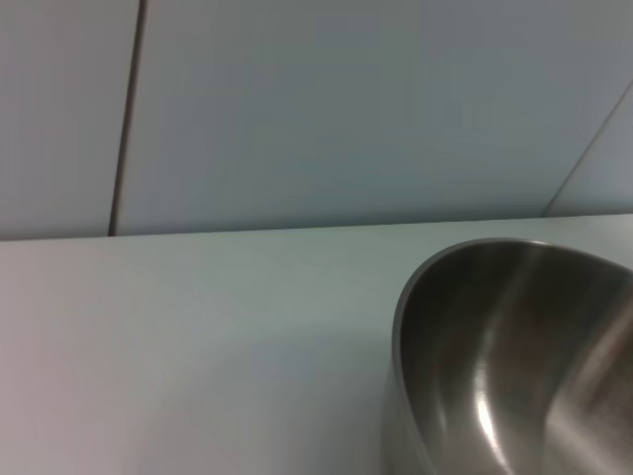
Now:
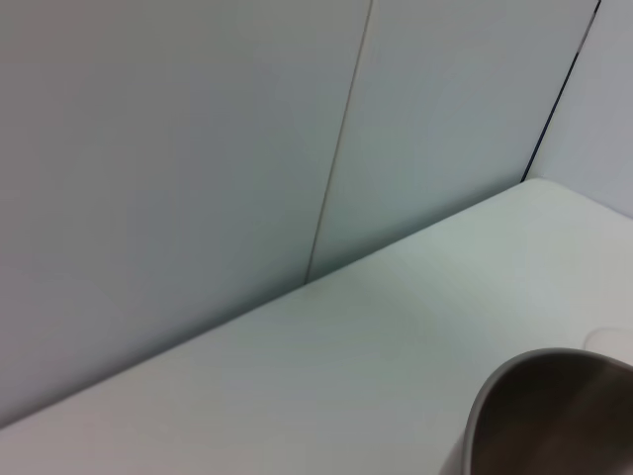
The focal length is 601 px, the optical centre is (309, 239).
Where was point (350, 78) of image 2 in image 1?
out of view
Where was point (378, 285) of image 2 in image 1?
[611, 239]
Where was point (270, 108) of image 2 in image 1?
[601, 26]
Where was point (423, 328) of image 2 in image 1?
out of view
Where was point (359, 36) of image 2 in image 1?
out of view
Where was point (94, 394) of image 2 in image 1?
[377, 229]
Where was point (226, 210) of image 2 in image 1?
[526, 110]
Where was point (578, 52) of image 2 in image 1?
out of view
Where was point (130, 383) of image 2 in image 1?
[403, 232]
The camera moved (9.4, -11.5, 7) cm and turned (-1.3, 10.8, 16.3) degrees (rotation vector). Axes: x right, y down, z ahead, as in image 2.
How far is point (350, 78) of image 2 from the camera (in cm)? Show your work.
Same point in image 1: out of view, so can't triangulate
Depth by eye ≈ 41.4 cm
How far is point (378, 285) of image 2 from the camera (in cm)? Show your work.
Same point in image 1: (611, 239)
Lens distortion: small
Corrected for the turn = (611, 239) rotated by (1.3, -10.8, -16.3) degrees = (469, 162)
Shift in y = 162 − 285 = -123 px
Pixels from centre = 162 − 239 = -77 px
Depth = (focal length × move down − pixels from centre × move ahead) / shift = (601 × (-11.5) − (-77) × 7) / (-123) = (-6911.5 − (-539)) / (-123) = -6372.5 / (-123) = 51.8 cm
